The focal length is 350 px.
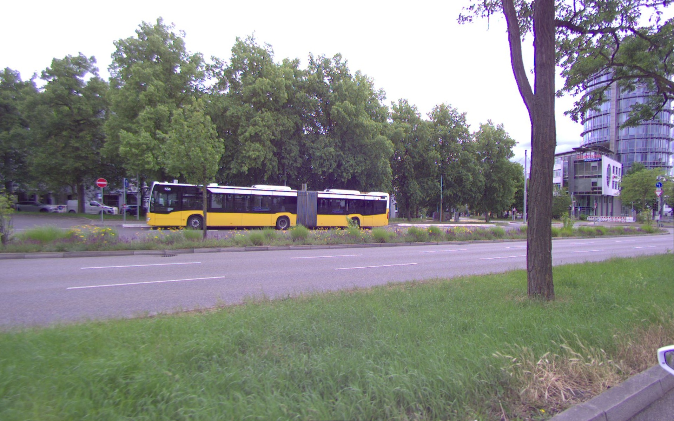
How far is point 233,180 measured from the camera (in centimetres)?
2865

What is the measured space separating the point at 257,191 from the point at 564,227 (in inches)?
949

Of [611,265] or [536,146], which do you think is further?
[611,265]

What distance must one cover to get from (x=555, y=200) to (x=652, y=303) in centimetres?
7896

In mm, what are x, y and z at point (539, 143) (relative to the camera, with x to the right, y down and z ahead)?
(3164, -1062, 5487)

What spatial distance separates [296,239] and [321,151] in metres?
13.5

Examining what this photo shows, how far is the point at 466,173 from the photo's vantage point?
146 feet

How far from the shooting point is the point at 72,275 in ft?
26.1

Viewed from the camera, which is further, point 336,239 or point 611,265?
point 336,239

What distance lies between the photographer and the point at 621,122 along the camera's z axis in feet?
46.1

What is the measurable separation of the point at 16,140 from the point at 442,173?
44712mm

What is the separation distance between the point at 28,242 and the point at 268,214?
1417 centimetres

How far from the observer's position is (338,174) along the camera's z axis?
104 feet

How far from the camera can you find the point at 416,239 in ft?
64.6

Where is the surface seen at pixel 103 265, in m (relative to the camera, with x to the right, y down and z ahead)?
(-6.46, 1.38, 9.44)

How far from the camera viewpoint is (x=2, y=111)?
3580cm

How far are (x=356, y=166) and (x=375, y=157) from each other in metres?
1.98

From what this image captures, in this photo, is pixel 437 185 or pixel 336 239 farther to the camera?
pixel 437 185

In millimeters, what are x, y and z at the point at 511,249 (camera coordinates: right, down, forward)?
(7601, 1560, 15224)

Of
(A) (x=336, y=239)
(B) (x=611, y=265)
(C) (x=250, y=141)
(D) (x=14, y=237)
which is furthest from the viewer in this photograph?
(C) (x=250, y=141)

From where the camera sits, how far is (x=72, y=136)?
37.0 meters

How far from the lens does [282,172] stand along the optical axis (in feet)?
99.5

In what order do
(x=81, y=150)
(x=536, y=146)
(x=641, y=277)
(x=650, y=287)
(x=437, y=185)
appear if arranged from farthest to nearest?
(x=437, y=185) > (x=81, y=150) > (x=641, y=277) > (x=650, y=287) > (x=536, y=146)
